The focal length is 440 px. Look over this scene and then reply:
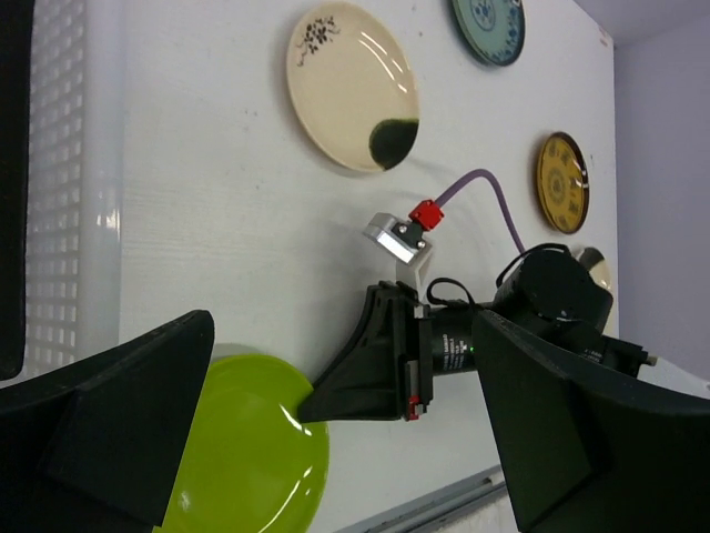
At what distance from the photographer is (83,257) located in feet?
0.567

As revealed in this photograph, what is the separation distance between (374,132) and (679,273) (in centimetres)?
63.0

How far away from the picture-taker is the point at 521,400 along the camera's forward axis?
10.6 centimetres

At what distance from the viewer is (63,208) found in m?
0.187

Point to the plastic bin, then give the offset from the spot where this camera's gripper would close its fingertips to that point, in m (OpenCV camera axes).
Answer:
(61, 167), offset (-0.125, -0.063, 0.040)

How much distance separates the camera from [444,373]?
330mm

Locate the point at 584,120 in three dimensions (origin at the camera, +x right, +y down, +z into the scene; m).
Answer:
(0.362, -0.243, 0.689)

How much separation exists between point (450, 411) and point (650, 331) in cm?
50.2

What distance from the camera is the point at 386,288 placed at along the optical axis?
340 millimetres

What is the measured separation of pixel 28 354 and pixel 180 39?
0.223 metres

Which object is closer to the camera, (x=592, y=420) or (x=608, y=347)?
(x=592, y=420)

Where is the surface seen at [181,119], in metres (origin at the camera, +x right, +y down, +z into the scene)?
(-0.121, -0.105, 0.296)

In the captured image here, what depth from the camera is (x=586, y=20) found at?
2.302ft

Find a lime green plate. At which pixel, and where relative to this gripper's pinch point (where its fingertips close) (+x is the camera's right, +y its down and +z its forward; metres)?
(245,455), offset (-0.076, 0.117, 0.165)

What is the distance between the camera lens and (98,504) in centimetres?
8.5

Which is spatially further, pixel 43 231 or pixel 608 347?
pixel 608 347

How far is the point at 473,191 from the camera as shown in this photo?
1.643 feet

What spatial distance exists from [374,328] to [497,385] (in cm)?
20.1
